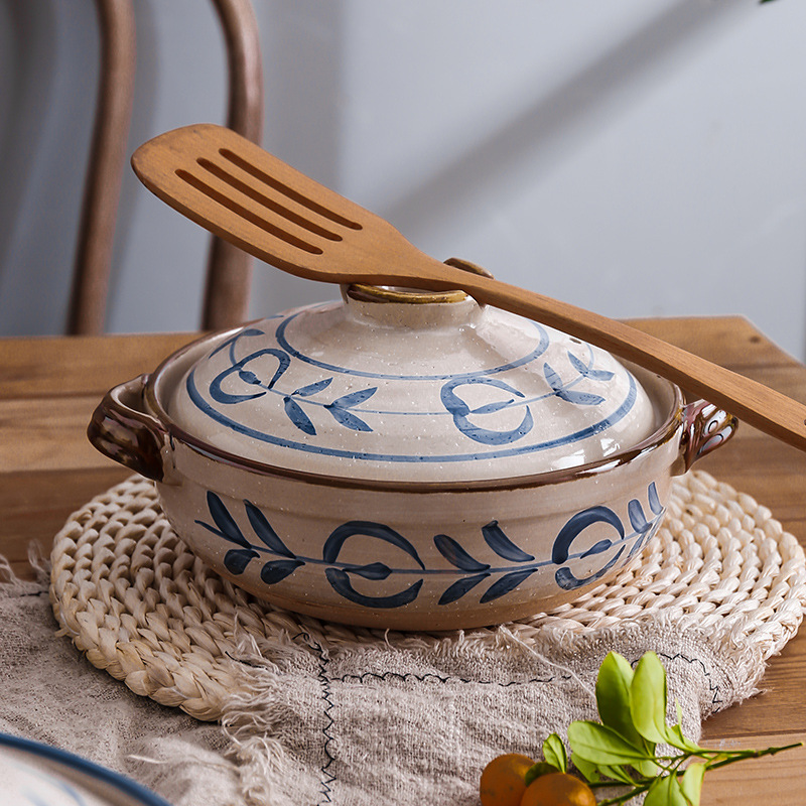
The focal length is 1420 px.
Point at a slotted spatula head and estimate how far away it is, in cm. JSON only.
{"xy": [277, 212], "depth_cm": 65.2}
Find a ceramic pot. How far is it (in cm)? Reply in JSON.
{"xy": [406, 458], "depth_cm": 55.1}
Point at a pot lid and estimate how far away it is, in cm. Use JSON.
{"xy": [409, 391], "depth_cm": 57.4}
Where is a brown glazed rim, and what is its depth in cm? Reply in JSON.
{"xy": [401, 487], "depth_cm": 53.5}
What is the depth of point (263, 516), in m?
0.56
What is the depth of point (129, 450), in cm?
59.6
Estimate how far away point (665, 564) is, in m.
0.66
